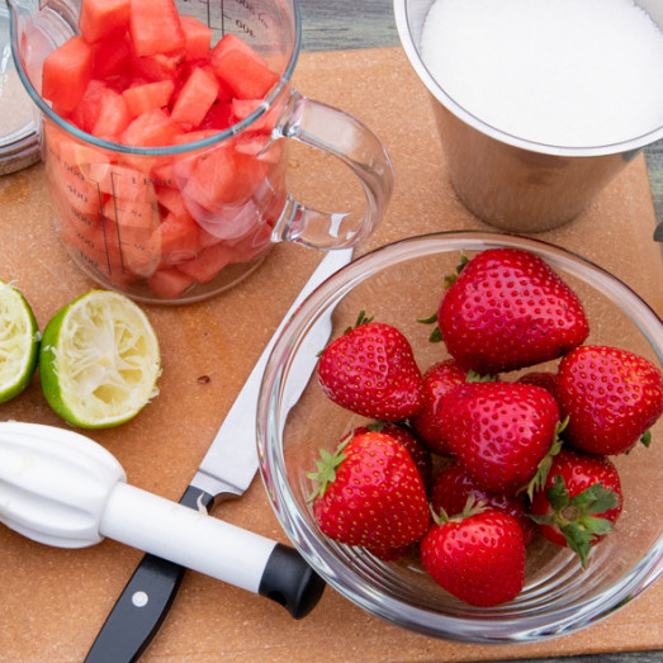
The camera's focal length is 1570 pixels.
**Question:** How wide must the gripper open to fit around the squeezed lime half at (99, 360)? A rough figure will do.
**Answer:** Around 5 cm, I'd say.

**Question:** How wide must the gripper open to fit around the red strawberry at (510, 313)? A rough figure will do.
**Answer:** Around 4 cm, I'd say.

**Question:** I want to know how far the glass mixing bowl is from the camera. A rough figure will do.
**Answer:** The glass mixing bowl sits about 59 cm away.

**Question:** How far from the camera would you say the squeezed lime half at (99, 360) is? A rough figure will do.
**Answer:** 62 cm from the camera.

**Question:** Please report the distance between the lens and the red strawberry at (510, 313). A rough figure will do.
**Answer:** I'd say 56 cm.

